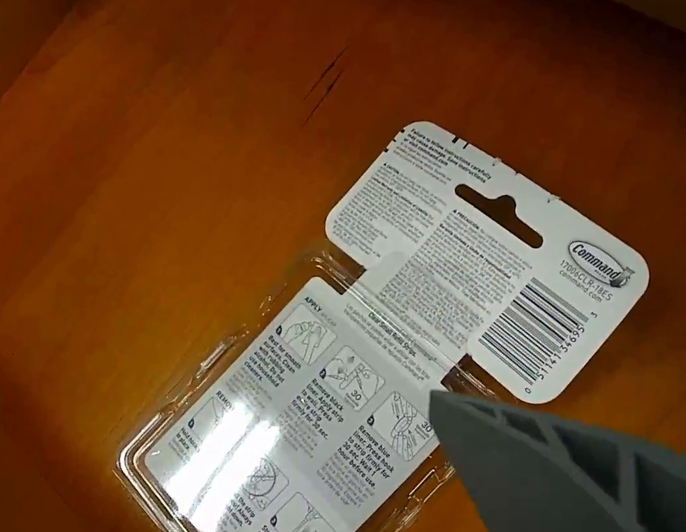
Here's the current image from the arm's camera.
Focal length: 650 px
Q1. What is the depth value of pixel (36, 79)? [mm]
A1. 323 mm

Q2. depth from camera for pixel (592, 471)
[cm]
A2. 8.6 cm

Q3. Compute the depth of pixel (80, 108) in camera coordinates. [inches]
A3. 12.3 in

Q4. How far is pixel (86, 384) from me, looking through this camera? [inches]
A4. 10.6 in

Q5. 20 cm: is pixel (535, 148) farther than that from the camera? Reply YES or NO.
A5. YES

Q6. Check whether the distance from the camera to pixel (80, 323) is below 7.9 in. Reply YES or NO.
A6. NO

